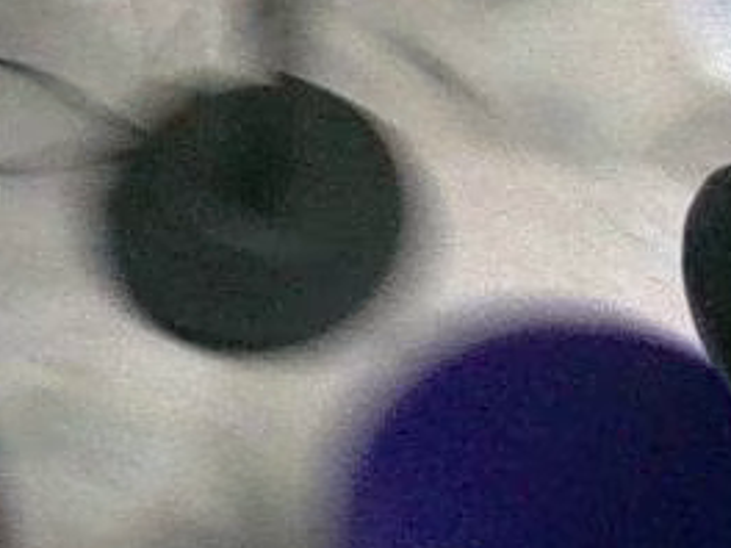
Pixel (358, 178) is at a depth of 97.3 centimetres.
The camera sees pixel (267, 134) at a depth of 86.9 centimetres.
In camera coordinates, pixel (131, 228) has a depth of 92.0 centimetres.
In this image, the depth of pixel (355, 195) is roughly 96.5 centimetres.
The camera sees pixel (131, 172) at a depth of 94.5 centimetres.
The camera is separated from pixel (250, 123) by 85.5 centimetres.
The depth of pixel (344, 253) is 93.9 centimetres.
